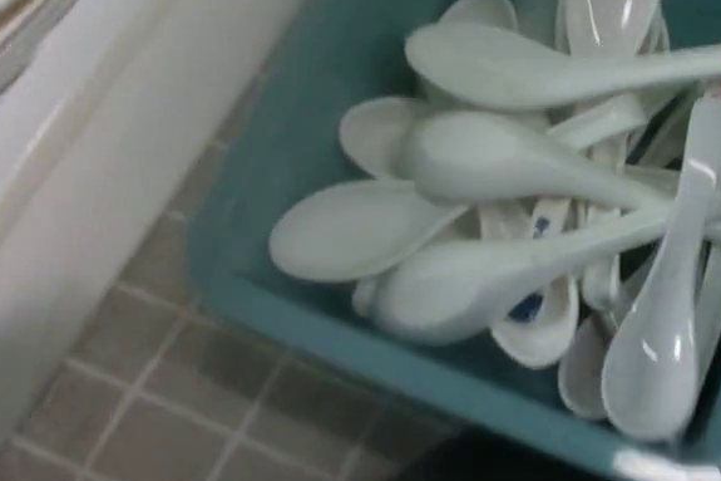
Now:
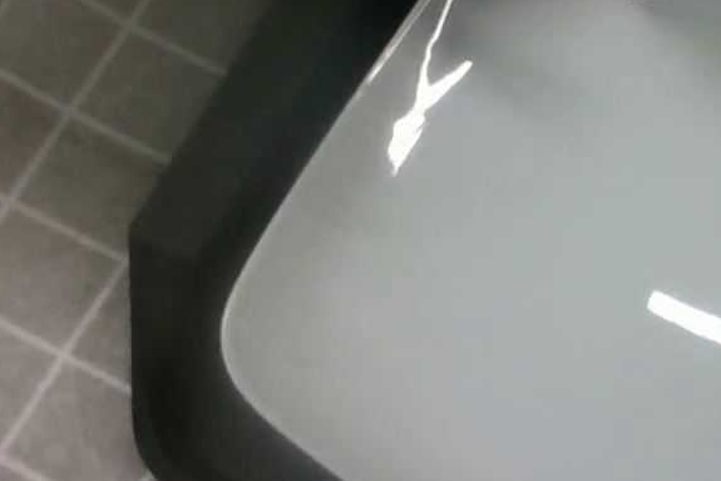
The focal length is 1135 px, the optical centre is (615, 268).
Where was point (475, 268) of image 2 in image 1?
out of view
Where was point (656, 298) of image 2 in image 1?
out of view
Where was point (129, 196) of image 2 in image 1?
out of view
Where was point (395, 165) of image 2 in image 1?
out of view
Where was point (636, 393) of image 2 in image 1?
out of view
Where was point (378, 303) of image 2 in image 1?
out of view
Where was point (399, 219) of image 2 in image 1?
out of view
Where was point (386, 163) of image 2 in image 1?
out of view
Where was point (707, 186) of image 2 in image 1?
out of view
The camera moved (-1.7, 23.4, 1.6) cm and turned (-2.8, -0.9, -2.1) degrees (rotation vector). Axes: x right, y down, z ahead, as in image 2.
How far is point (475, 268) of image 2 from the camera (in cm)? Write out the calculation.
Match in image 1: out of view, so can't triangulate
Estimated depth: about 40.1 cm
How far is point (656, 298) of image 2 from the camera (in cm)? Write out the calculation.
Match in image 1: out of view, so can't triangulate
Estimated depth: about 39.7 cm
